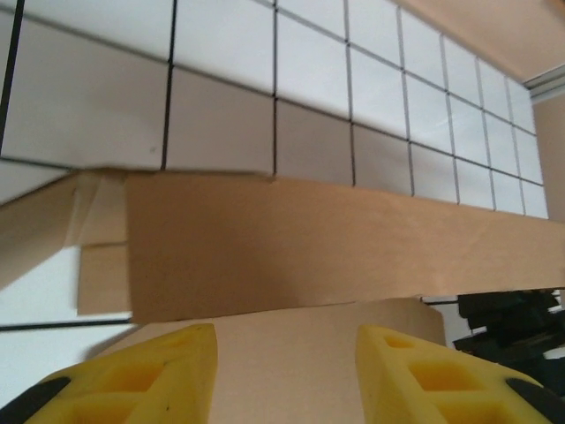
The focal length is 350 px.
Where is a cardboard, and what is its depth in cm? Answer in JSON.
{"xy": [221, 245], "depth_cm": 10.5}
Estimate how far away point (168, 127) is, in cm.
27.2
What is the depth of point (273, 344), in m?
0.29
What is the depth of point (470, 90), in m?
0.55
